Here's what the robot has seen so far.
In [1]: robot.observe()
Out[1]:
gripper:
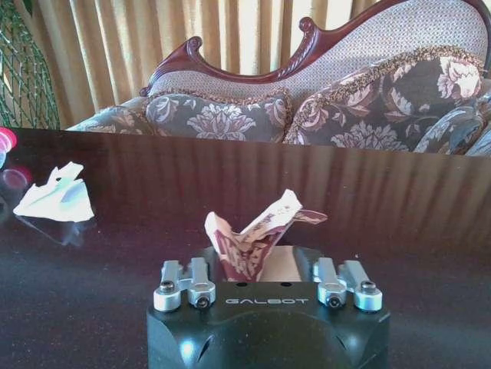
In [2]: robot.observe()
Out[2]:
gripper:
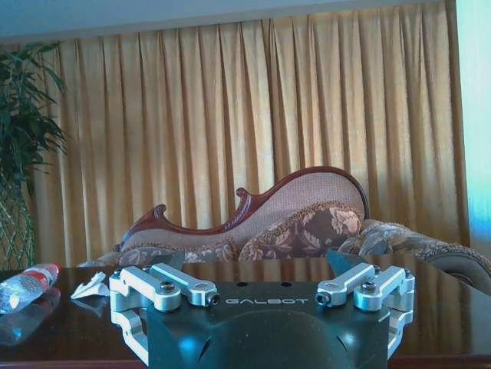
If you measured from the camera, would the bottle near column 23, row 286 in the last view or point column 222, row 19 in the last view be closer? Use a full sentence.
Between the bottle near column 23, row 286 in the last view and point column 222, row 19 in the last view, the one that comes first in depth is the bottle near column 23, row 286 in the last view.

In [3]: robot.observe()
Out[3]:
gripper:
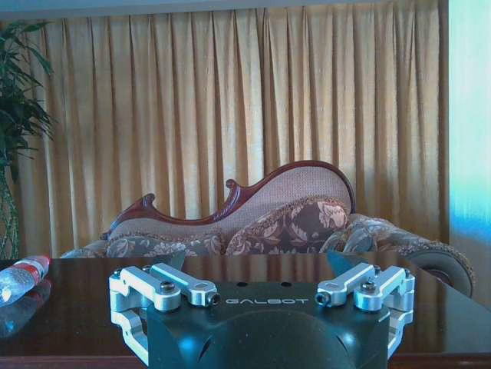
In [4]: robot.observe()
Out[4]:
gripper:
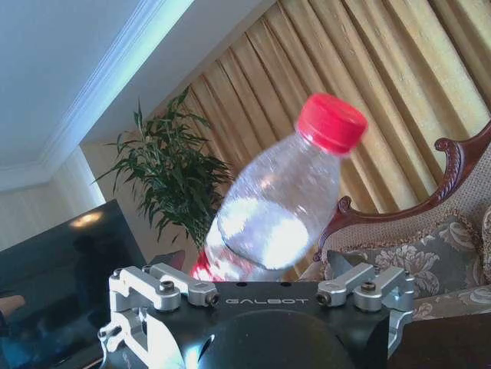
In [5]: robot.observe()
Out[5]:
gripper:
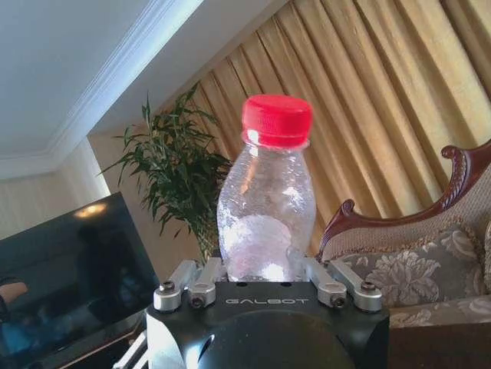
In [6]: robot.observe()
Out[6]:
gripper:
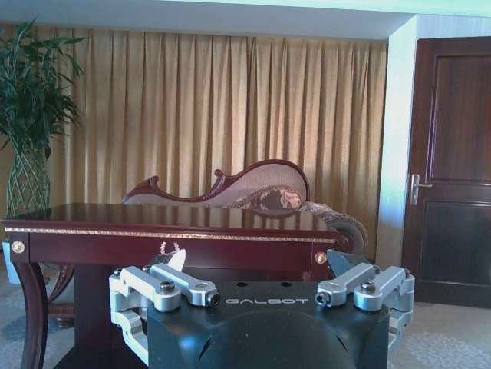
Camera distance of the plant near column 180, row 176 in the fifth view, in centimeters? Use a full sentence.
The plant near column 180, row 176 in the fifth view sits 216.9 cm from the camera.

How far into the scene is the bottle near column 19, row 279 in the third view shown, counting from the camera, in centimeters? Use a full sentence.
From where the picture was taken, the bottle near column 19, row 279 in the third view shown is about 58.7 cm away.

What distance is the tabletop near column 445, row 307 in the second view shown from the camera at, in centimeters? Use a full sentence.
Along the camera's viewing axis, the tabletop near column 445, row 307 in the second view shown is 48.3 cm out.

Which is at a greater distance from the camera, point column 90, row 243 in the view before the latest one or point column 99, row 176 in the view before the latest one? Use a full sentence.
Comparing point column 99, row 176 in the view before the latest one and point column 90, row 243 in the view before the latest one, the more distant object is point column 99, row 176 in the view before the latest one.

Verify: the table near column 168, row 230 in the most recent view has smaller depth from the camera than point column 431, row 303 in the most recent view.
Yes

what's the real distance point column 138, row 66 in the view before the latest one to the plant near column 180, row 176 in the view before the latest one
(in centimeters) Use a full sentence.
Taking depth into account, point column 138, row 66 in the view before the latest one and the plant near column 180, row 176 in the view before the latest one are 84.0 cm apart.

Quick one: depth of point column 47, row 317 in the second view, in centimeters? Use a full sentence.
From where the picture was taken, point column 47, row 317 in the second view is about 54.1 cm away.

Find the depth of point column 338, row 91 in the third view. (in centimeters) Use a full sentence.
Point column 338, row 91 in the third view has a depth from the camera of 252.2 cm.

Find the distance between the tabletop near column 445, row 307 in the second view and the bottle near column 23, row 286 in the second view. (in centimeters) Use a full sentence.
The segment joining the tabletop near column 445, row 307 in the second view and the bottle near column 23, row 286 in the second view has a length of 76.2 cm.

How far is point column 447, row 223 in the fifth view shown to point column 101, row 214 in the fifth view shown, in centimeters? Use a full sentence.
The estimated distance from point column 101, row 214 in the fifth view shown to point column 447, row 223 in the fifth view shown is 230.8 cm.

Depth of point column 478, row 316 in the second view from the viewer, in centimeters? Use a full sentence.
The estimated depth of point column 478, row 316 in the second view from the camera is 44.9 cm.

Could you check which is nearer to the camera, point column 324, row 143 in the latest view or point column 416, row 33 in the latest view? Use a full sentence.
Of point column 324, row 143 in the latest view and point column 416, row 33 in the latest view, the lower depth value goes to point column 416, row 33 in the latest view.

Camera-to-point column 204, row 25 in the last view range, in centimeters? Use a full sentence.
The z-distance from the camera to point column 204, row 25 in the last view is 284.0 cm.

